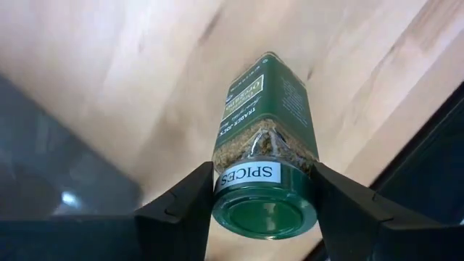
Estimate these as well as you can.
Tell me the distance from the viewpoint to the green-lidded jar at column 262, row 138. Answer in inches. About 4.0 in
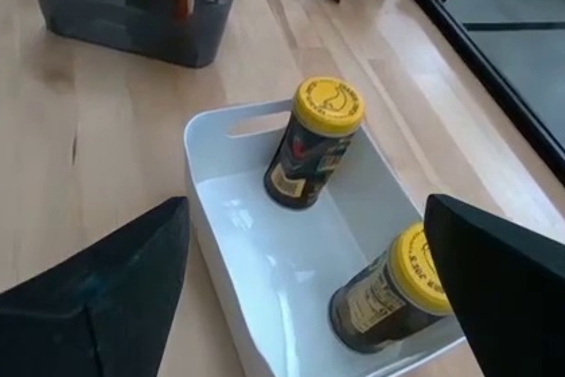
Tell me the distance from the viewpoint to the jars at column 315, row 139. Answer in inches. About 12.0 in
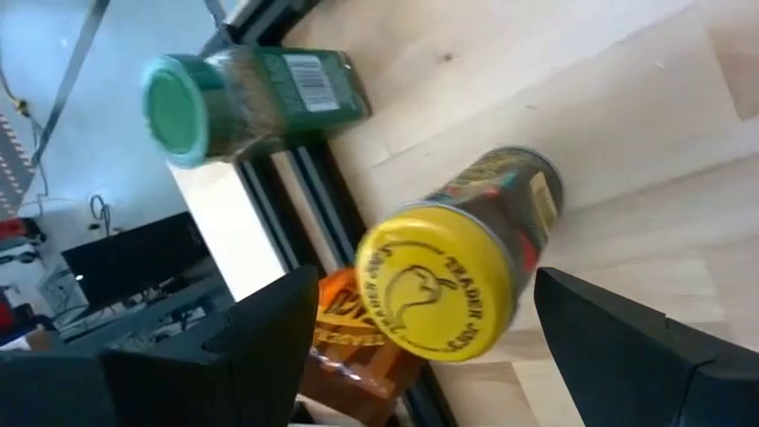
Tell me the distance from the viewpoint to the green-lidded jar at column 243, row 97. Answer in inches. About 6.2 in
